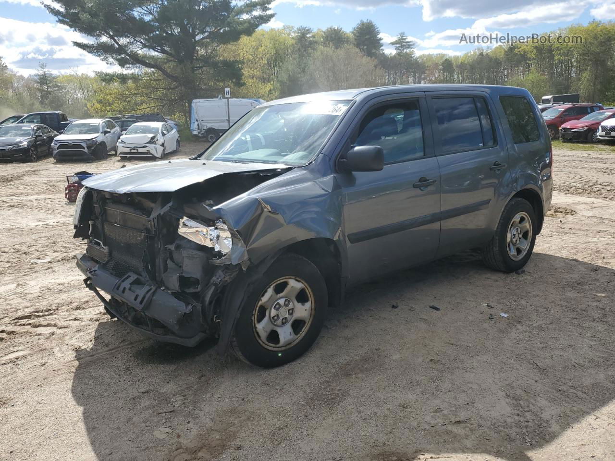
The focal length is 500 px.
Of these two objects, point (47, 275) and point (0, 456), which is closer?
point (0, 456)

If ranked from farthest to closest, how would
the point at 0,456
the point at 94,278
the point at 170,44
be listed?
the point at 170,44
the point at 94,278
the point at 0,456

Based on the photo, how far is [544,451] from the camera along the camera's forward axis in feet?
8.71

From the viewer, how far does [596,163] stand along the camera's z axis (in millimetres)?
15289

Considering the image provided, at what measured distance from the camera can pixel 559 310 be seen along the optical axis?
178 inches

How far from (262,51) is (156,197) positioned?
52.0m

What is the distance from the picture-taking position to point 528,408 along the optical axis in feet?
9.93

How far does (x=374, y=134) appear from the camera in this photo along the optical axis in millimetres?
4078

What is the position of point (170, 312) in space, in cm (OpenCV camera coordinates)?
(-86, 52, 315)

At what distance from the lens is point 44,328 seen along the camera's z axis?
14.0 ft

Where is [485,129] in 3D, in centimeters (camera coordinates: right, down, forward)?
(177, -101, 498)

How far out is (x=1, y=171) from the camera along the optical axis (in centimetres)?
1709

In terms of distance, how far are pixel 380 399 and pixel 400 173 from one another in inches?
72.6

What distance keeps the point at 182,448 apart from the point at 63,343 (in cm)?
184

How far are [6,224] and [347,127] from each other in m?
7.20

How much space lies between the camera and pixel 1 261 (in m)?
6.30

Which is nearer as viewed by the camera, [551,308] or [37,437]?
[37,437]

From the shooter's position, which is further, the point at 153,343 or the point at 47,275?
the point at 47,275

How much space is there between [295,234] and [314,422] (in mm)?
1188

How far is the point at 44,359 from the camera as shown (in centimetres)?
376

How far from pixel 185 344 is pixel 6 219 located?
7462mm

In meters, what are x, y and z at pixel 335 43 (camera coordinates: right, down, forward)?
(4.05, -27.45, 73.31)

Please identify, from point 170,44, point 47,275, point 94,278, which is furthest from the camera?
point 170,44
